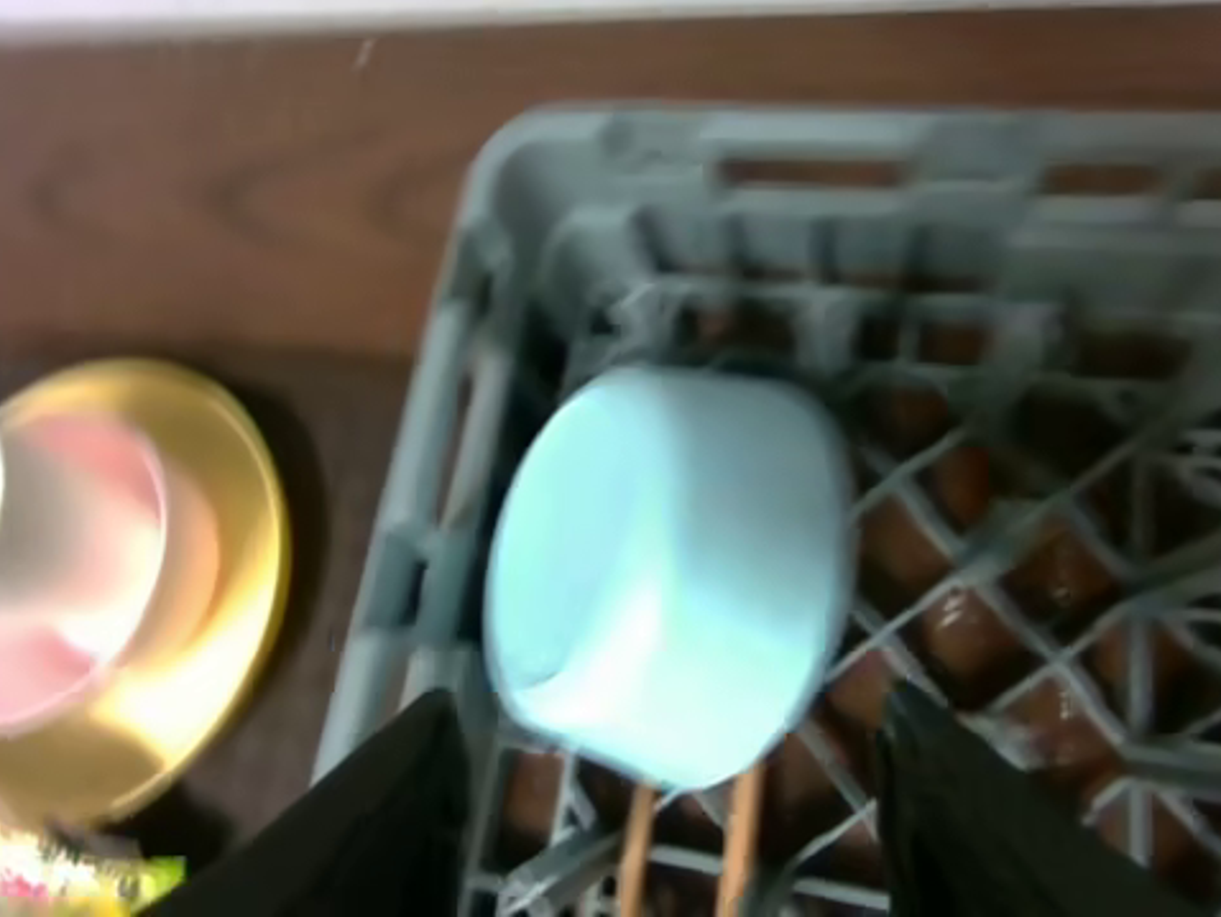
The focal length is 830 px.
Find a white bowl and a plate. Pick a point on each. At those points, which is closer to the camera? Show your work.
White bowl: at (670, 581), depth: about 18.4 cm
Plate: at (80, 772), depth: about 31.4 cm
Compare the depths: 18.4 < 31.4
Answer: white bowl
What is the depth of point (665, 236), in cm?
29.5
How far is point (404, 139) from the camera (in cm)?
38.8
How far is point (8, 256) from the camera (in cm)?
41.6
